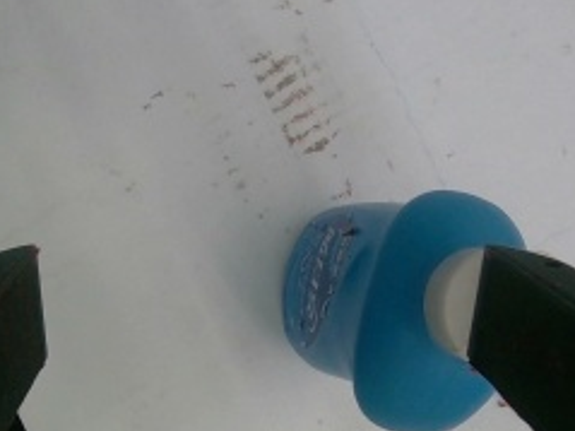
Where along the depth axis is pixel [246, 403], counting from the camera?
33.3 cm.
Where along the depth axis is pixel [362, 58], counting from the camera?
34.4 cm.
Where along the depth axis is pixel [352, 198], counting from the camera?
34.1 cm.
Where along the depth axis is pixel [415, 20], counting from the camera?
34.8 cm.
